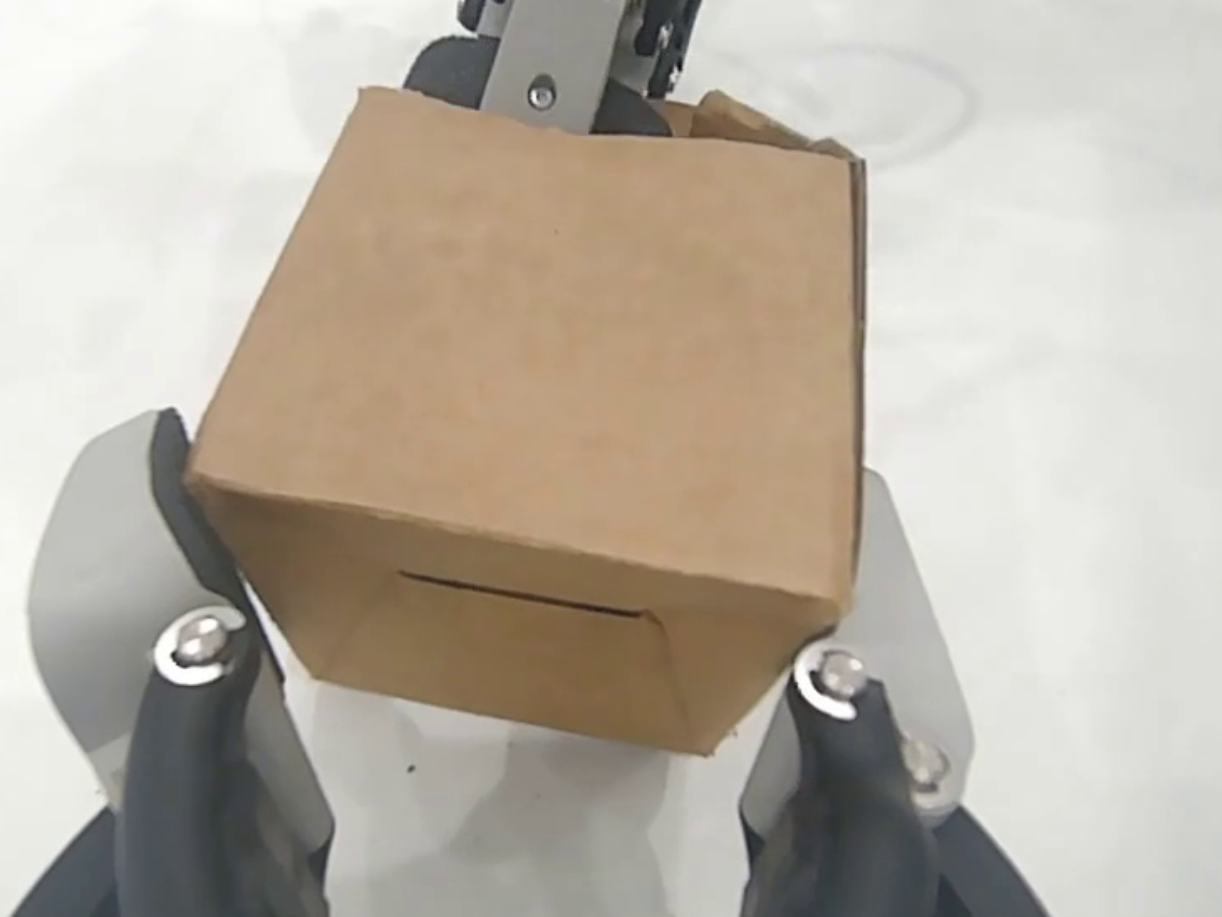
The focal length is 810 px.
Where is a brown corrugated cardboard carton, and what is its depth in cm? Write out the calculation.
Pixel: (525, 448)
Edge pixels: (238, 343), (860, 452)
Apparent size = √((860 − 238)² + (452 − 343)²) = 631 px
Actual size ≈ 7.5 cm
Distance from the camera = focal length × actual size ÷ apparent size = 810 × 7.5 ÷ 631 = 9.6 cm
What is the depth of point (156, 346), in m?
0.204
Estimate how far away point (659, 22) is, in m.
0.146
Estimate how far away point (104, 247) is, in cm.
21.9
